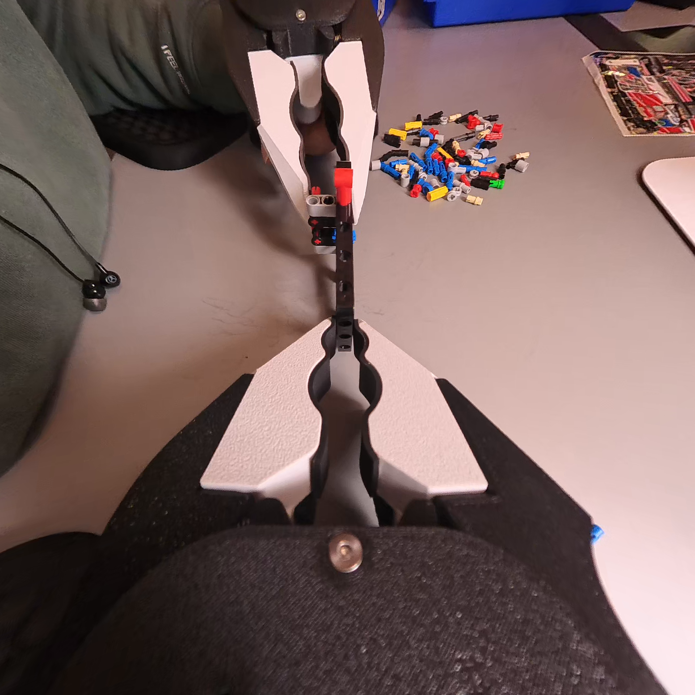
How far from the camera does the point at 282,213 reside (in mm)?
248

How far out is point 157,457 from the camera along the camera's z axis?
71 millimetres

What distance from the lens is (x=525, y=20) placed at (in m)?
0.404

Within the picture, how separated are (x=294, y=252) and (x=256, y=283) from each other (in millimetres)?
39

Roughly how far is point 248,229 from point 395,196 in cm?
12.7

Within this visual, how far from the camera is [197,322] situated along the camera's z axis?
20.0 centimetres

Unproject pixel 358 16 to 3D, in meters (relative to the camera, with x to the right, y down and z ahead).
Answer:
(0.006, -0.197, 0.173)

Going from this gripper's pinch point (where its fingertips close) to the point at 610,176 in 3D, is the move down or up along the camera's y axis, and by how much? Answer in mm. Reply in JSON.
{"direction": "up", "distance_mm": 129}

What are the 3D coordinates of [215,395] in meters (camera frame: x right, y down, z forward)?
(-0.079, 0.029, 0.175)

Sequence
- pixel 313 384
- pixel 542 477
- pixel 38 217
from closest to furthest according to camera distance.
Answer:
1. pixel 542 477
2. pixel 313 384
3. pixel 38 217

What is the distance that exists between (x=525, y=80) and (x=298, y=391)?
1.464 feet

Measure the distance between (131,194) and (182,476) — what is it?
1.029 ft

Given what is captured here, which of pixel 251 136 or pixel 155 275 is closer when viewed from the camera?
pixel 155 275

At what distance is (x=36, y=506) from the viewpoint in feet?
0.496

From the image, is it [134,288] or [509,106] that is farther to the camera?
[509,106]

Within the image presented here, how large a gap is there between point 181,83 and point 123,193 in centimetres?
11.3

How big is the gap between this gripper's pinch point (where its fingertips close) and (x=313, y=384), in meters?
0.066

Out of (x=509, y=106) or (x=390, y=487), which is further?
(x=509, y=106)

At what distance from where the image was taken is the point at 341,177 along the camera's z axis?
134 millimetres

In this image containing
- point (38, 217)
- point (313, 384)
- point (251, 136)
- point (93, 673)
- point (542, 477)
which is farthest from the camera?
point (251, 136)

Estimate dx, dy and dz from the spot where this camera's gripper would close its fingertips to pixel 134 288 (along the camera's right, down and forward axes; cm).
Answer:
(-15.9, -2.9, 6.5)

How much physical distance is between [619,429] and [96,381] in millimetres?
302

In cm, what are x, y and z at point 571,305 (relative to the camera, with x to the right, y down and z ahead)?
(14.5, -2.7, 18.9)

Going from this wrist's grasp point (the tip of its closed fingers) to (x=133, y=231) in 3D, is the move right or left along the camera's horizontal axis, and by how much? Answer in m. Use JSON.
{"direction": "left", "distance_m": 0.182}

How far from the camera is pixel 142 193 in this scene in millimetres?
271

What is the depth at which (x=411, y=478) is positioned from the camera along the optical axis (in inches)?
2.57

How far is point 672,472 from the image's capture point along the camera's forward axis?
142 mm
